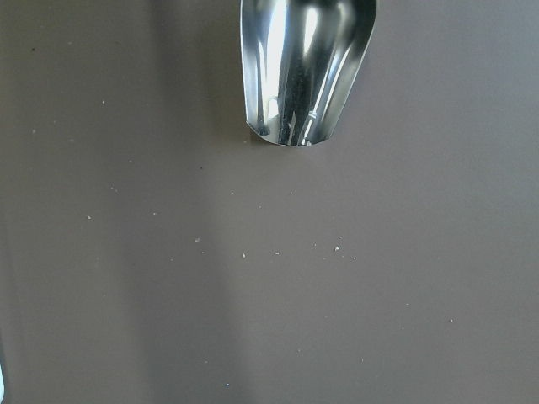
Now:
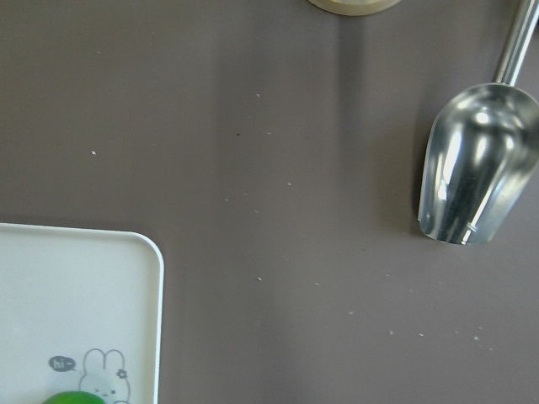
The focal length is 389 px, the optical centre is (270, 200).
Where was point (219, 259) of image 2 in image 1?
[40, 201]
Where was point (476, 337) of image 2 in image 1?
[337, 248]
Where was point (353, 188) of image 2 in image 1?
[177, 96]
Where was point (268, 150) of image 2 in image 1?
[71, 64]
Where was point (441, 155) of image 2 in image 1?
[261, 41]
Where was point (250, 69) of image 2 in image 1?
out of view
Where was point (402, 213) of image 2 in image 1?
[238, 119]
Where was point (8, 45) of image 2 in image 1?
out of view
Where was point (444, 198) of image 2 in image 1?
[275, 93]
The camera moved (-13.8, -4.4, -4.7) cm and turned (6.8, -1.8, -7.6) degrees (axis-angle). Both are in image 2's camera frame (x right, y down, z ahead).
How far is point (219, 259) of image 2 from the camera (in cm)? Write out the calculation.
Same point in image 1: (40, 201)
Lens distortion: small
Corrected for the turn = (40, 201) rotated by (-6.8, 1.8, 7.6) degrees = (54, 218)
Disparity in x = 54 - 219 = -165 px
Pixels from centre = 54 - 270 = -216 px
Depth = (focal length * move right - pixels from centre * move ahead) / disparity = (389 * (-13.8) - (-216) * (-4.7)) / (-165) = (-5368.2 - 1015.2) / (-165) = -6383.4 / (-165) = 38.7 cm
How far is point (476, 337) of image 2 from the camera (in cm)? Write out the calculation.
Same point in image 1: (337, 248)
Lens distortion: small
Corrected for the turn = (337, 248) rotated by (-6.8, 1.8, 7.6) degrees = (341, 306)
Disparity in x = 341 - 476 = -135 px
Pixels from centre = 341 - 270 = 71 px
Depth = (focal length * move right - pixels from centre * move ahead) / disparity = (389 * (-13.8) - 71 * (-4.7)) / (-135) = (-5368.2 - (-333.7)) / (-135) = -5034.5 / (-135) = 37.3 cm
